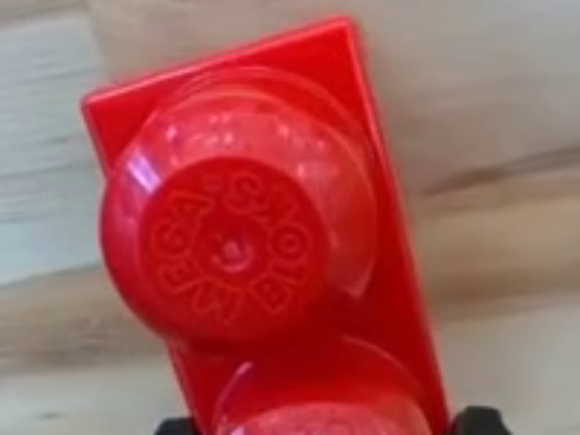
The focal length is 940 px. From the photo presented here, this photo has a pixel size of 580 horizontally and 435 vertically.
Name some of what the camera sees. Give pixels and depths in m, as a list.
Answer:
- two-stud red block (271, 297): 0.090 m

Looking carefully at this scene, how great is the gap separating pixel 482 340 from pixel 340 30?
4.9 cm

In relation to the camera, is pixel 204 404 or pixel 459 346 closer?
pixel 204 404

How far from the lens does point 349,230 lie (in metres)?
0.091

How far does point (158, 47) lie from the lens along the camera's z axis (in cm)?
11.9

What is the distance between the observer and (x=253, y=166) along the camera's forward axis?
88mm

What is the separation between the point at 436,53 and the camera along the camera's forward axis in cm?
11.8

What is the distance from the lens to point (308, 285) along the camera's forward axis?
0.090 m

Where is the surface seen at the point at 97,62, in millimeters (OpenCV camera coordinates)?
(-25, -20, 120)

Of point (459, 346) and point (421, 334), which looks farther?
point (459, 346)

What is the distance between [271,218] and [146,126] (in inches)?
0.64

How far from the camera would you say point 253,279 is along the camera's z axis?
90 mm

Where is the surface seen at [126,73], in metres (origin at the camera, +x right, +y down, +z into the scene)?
(-0.021, -0.018, 0.120)

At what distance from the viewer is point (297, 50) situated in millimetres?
104

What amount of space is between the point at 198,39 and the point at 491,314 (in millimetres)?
53

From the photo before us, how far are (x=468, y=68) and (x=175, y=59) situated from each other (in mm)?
36

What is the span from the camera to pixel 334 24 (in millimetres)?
104
